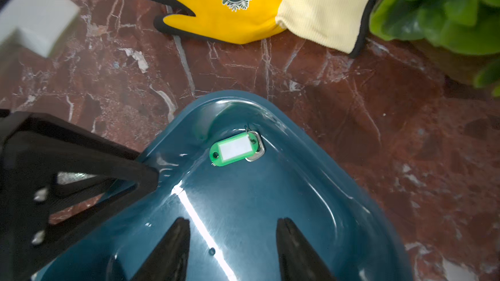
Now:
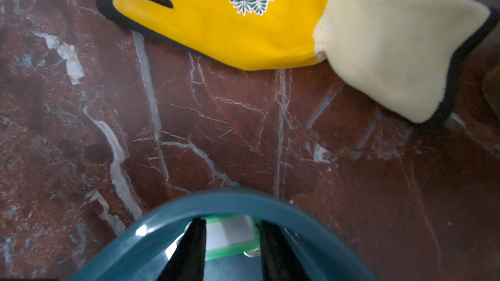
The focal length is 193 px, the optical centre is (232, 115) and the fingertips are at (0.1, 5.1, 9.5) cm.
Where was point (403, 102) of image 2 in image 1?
[336, 41]
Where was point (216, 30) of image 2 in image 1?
[220, 23]
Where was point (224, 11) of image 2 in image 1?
[224, 11]
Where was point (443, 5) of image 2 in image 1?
out of view
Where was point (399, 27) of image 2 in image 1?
out of view
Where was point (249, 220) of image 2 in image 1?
[247, 138]
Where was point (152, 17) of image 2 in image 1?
[184, 23]
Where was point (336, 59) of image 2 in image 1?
[290, 23]
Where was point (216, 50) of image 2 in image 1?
[222, 35]
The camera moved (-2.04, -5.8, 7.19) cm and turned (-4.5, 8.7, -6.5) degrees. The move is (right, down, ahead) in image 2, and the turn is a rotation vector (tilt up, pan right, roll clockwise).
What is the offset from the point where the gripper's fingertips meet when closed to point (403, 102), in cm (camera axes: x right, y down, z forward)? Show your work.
In image 1: (336, 41)
Lens distortion: small
With the camera's turn undone = (336, 41) rotated by (4.5, -8.7, 6.5) degrees = (311, 39)
Shift in x = 311 − 403 = -92 px
Pixels from centre = 311 − 232 = 79 px
Depth = (focal length × move right − pixels from centre × move ahead) ÷ shift = (193 × (-2.04) − 79 × 7.19) ÷ (-92) = (-393.72 − 568.01) ÷ (-92) = -961.73 ÷ (-92) = 10.5 cm
Right of the camera = (x − centre x) × depth ÷ focal length = (403 − 232) × 10.5 ÷ 193 = 9.3 cm
Down from the camera = (y − centre y) × depth ÷ focal length = (102 − 115) × 10.5 ÷ 193 = -0.7 cm
Offset = (right, down, depth) − fingertips = (9.3, -0.7, 10.5) − (0.1, 5.1, 9.5) = (9.2, -5.8, 1.0) cm
Would the fingertips close on that exact spot? no
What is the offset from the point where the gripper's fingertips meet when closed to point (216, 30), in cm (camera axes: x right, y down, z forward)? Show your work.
In image 1: (220, 23)
Lens distortion: small, but non-square pixels can throw off triangulation
Estimated depth ≈ 11.3 cm
Right of the camera ≈ -0.9 cm
Down from the camera ≈ -4.6 cm
Offset = (right, down, depth) − fingertips = (-0.9, -4.6, 11.3) − (0.1, 5.1, 9.5) = (-1.0, -9.7, 1.8) cm
Would the fingertips close on that exact spot? no
